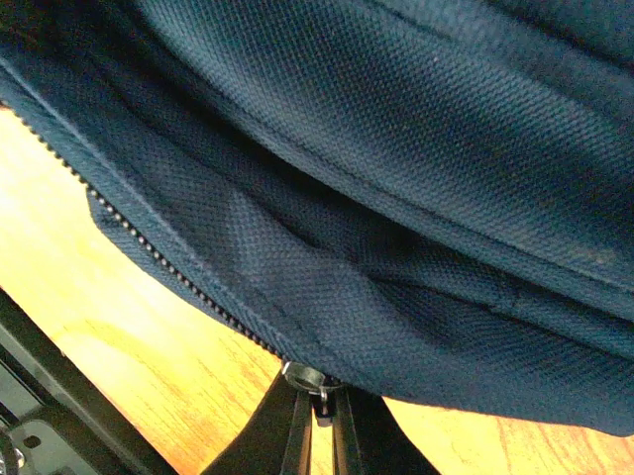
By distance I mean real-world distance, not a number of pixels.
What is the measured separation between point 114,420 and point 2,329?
0.066 meters

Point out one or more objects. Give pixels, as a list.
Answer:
- zipper teeth [150,252]

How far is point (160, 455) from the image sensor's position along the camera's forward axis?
0.624 ft

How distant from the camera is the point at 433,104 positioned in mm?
61

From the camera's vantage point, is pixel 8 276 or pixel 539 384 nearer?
pixel 539 384

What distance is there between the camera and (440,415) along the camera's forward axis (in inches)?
6.20

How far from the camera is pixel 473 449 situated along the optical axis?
0.161m

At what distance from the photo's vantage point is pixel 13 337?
17.6cm

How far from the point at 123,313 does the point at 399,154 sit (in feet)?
0.479

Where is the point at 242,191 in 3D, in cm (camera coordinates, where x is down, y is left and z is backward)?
(-0.7, 1.2, -6.4)

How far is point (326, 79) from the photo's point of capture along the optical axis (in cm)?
6.0

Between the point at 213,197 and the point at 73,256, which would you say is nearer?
the point at 213,197

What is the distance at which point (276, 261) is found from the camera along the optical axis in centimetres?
6.1

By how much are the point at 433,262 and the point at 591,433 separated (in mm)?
136

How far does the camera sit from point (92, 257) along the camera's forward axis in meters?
0.155

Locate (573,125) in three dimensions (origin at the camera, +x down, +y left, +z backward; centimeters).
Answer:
(-1.8, -4.0, -6.0)

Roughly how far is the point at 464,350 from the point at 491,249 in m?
0.018

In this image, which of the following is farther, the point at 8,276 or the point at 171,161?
the point at 8,276
